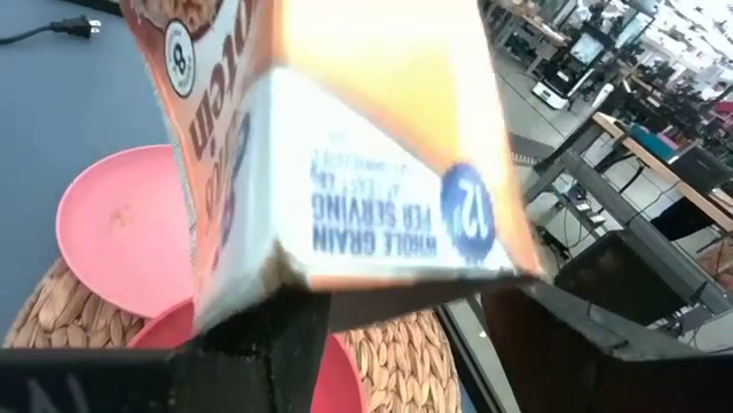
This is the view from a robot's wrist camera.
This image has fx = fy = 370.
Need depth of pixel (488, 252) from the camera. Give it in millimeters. Approximately 72 millimeters.
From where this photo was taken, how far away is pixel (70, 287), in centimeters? Approximately 26.7 centimeters.
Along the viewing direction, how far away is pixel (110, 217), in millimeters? Approximately 309 millimeters.
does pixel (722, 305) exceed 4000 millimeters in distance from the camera No.
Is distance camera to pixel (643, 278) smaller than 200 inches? Yes.
